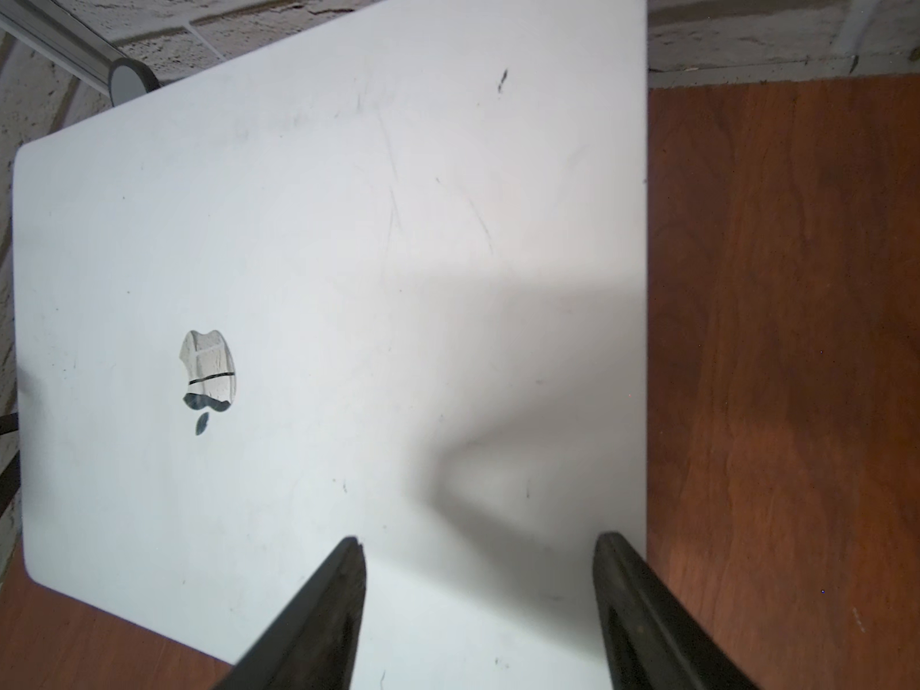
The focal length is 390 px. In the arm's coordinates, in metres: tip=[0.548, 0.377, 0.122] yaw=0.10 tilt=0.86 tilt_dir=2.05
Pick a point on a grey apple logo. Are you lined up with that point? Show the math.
Grey apple logo: at (205, 353)
Where the gripper would land if lowered straight down: (511, 549)
Error right in the picture ≈ -0.116 m
Error up in the picture ≈ 0.060 m
Picture right, in the arm's axes = (cos(yaw), sin(yaw)) = (cos(0.10), sin(0.10)) = (0.995, 0.100)
Picture up, in the arm's axes = (-sin(yaw), cos(yaw)) = (-0.100, 0.995)
Move = error right * picture right + error up * picture up = -0.116 * (0.995, 0.100) + 0.060 * (-0.100, 0.995) = (-0.121, 0.048) m
Target = tip + move = (0.548, 0.377) + (-0.121, 0.048) = (0.427, 0.425) m
Length of the move = sqrt((-0.121)^2 + 0.048^2) = 0.130 m
Lined up (within 0.02 m)? 0.130 >= 0.02, so no
